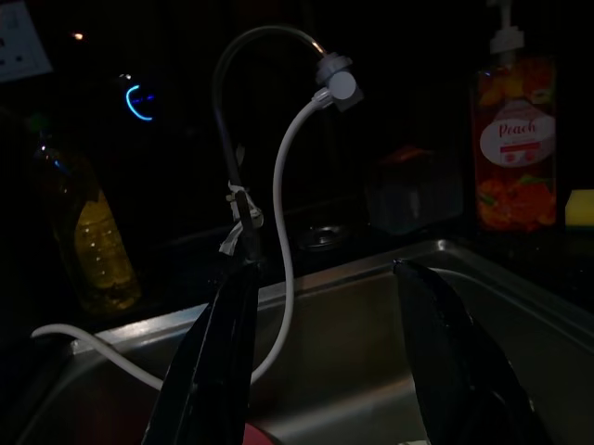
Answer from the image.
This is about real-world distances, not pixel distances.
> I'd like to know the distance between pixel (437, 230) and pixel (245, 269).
approximately 48.7 cm
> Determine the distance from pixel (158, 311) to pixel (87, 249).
approximately 12.5 cm
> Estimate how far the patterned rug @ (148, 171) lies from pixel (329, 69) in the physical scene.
not found
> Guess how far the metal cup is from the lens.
not visible
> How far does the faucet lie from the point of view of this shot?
approximately 47.1 cm
